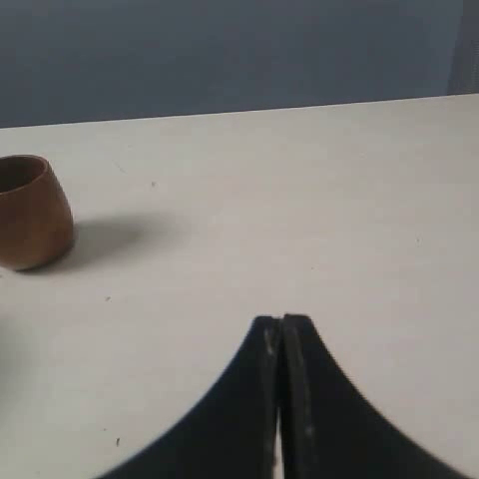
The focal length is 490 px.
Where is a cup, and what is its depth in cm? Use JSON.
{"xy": [16, 213], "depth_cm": 36.5}
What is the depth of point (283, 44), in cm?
86.2
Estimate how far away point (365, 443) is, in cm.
6.7
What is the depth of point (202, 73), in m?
0.87
